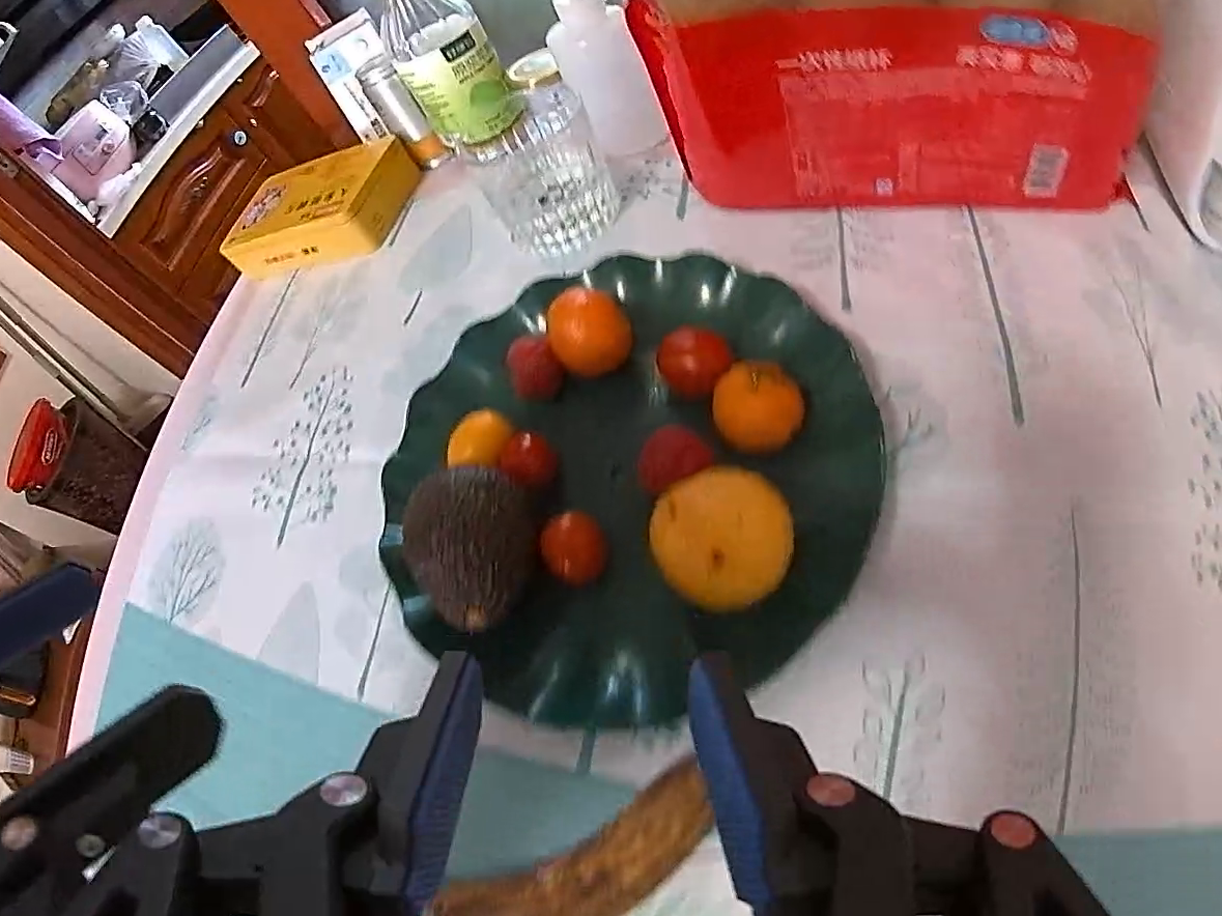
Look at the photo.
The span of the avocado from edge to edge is 5.9 centimetres.
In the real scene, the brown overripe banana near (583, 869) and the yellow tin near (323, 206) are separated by 48.7 centimetres, point to point.
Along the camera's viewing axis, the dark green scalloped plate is 24.3 centimetres out.
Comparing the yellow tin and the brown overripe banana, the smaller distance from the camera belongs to the brown overripe banana.
